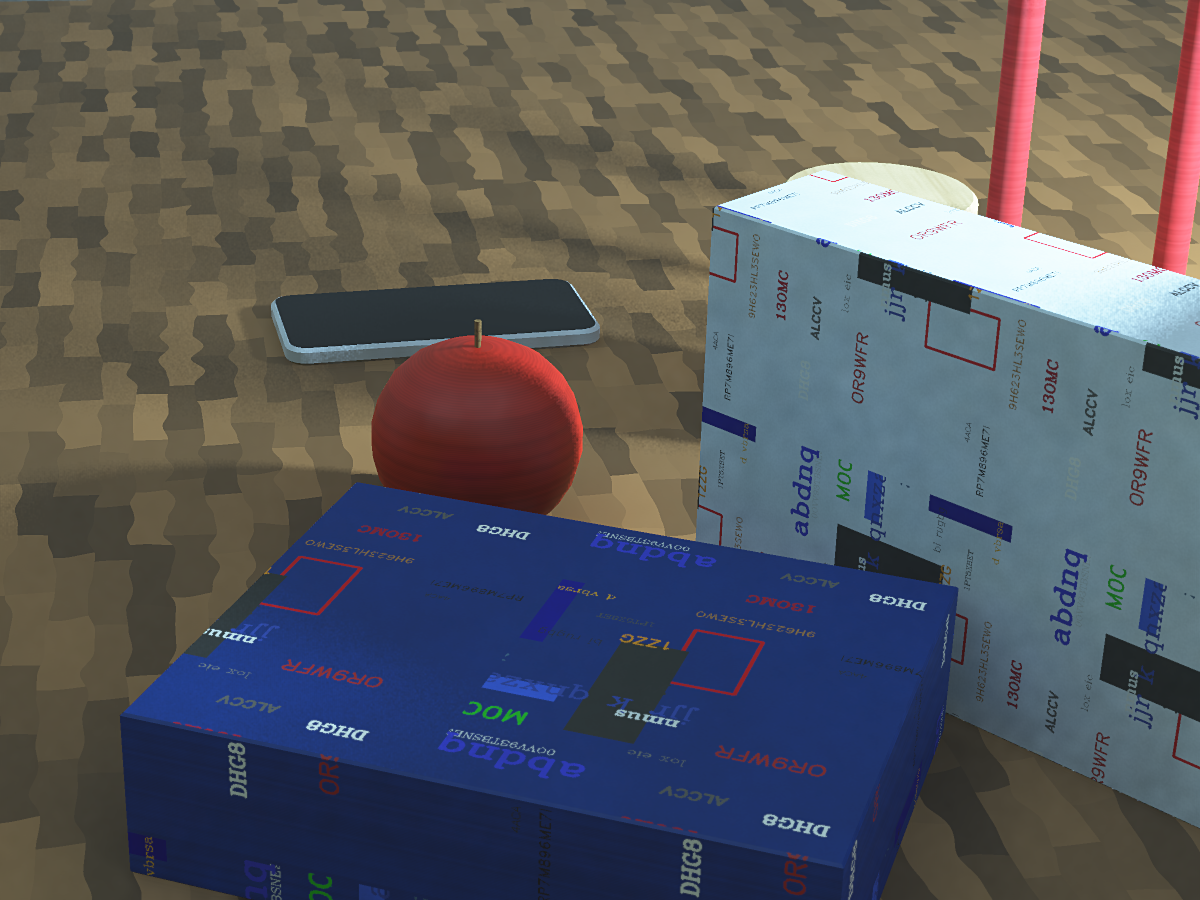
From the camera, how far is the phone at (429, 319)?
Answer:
It's about 104.0 cm away.
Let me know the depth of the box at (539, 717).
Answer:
Around 64.5 cm.
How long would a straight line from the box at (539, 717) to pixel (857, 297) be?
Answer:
About 18.0 cm, straight-line.
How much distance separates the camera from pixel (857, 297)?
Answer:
Looks like 73.1 cm.
